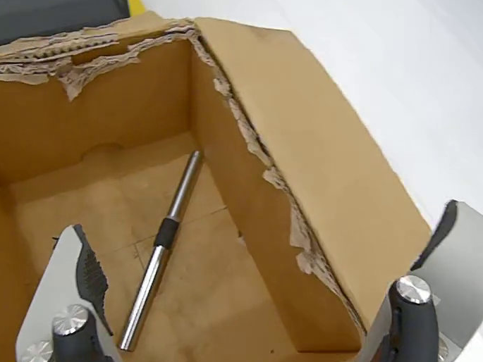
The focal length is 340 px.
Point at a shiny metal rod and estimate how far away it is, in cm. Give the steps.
Position in the image: (167, 232)
Edge pixels: (126, 351), (195, 150)
Apparent size = sqrt((195 - 126)**2 + (351 - 150)**2) = 213 px
Physical size ~ 21.9 cm
Depth = focal length * physical size / apparent size = 340 * 21.9 / 213 = 35.0 cm
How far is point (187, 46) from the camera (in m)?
0.297
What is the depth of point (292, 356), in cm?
33.8
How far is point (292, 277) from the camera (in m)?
0.293
